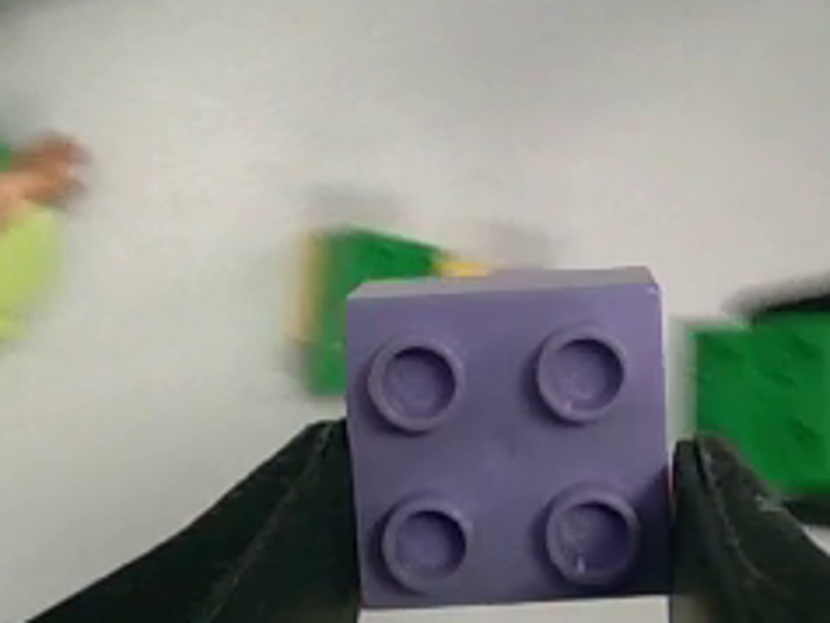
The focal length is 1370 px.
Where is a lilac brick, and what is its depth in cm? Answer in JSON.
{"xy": [509, 435], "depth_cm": 14.2}
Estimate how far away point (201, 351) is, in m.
0.38
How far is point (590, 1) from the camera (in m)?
0.47
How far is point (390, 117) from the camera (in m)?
0.42
